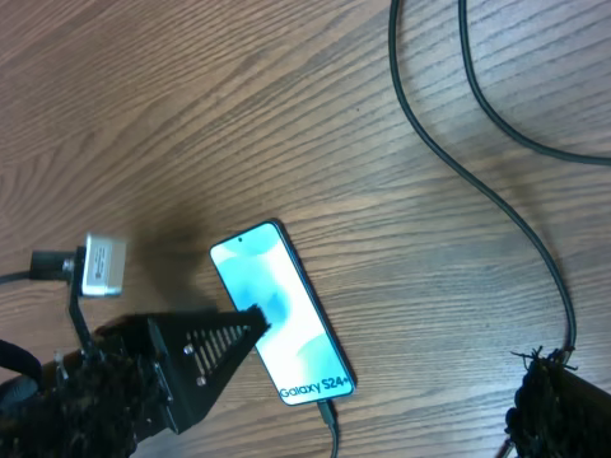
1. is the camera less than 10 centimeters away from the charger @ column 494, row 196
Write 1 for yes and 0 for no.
0
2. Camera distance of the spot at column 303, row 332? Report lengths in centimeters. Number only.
34
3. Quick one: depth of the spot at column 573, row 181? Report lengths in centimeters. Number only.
24
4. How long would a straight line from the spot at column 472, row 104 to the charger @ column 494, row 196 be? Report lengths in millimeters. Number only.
60
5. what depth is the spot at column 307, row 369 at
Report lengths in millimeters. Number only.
349
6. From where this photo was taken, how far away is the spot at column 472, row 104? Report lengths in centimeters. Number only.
25
